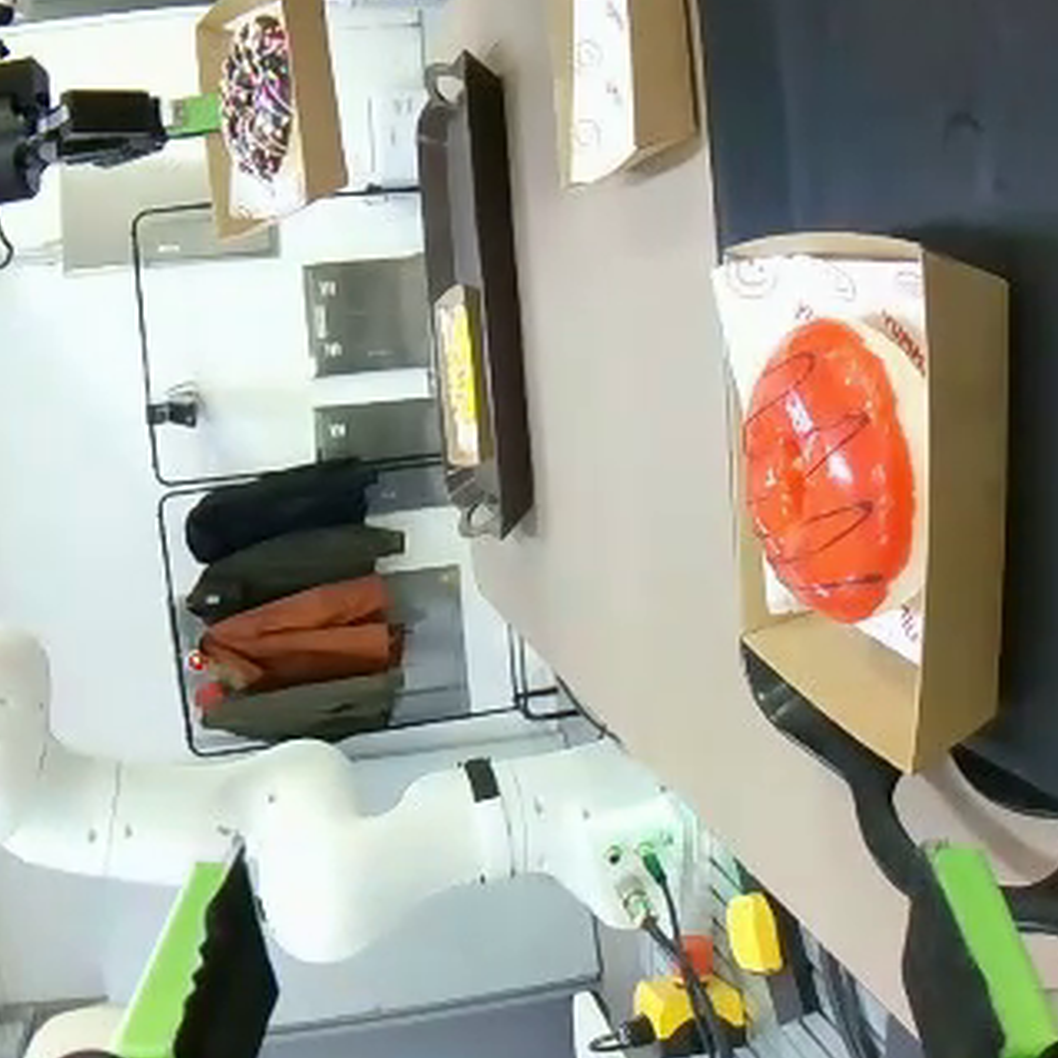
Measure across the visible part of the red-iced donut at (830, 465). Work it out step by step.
True size ≈ 9.0 cm
Edges: (830, 320), (830, 615)
Size in the image = 615 − 320 = 295 px
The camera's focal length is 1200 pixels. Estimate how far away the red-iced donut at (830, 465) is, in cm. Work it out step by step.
Depth = focal length × true size ÷ size in the image = 1200 × 9.0 ÷ 295 = 36.6 cm
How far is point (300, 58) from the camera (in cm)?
59.0
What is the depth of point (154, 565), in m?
4.289
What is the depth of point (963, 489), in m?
0.307
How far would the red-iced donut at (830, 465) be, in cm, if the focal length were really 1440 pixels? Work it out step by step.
Depth = focal length × true size ÷ size in the image = 1440 × 9.0 ÷ 295 = 43.9 cm
